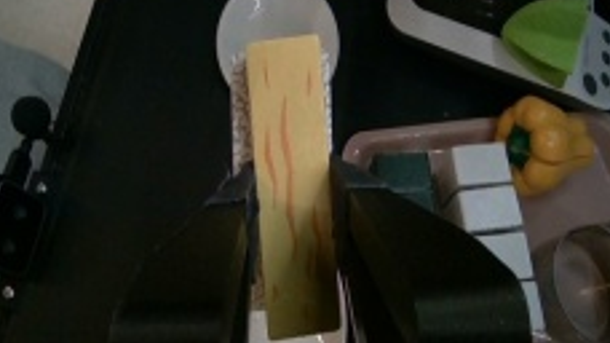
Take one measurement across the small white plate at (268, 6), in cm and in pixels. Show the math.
Real size ≈ 9.6 cm
Opposite edges: (219, 29), (336, 23)
Apparent size = √((336 − 219)² + (29 − 23)²) = 117 px
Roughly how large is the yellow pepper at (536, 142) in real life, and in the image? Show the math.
Real size ≈ 5.5 cm
Opposite edges: (509, 156), (581, 120)
Apparent size = √((581 − 509)² + (156 − 120)²) = 80 px
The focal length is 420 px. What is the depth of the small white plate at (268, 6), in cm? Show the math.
Distance from the camera = focal length × real size ÷ apparent size = 420 × 9.6 ÷ 117 = 34.5 cm
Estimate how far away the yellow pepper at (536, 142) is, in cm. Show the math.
Distance from the camera = focal length × real size ÷ apparent size = 420 × 5.5 ÷ 80 = 28.9 cm
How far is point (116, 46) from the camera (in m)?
0.35
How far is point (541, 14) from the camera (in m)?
0.28
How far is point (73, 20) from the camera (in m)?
1.12
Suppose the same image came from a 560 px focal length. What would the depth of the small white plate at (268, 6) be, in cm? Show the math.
Distance from the camera = focal length × real size ÷ apparent size = 560 × 9.6 ÷ 117 = 45.9 cm
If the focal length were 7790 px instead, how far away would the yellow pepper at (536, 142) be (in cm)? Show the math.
Distance from the camera = focal length × real size ÷ apparent size = 7790 × 5.5 ÷ 80 = 535.6 cm
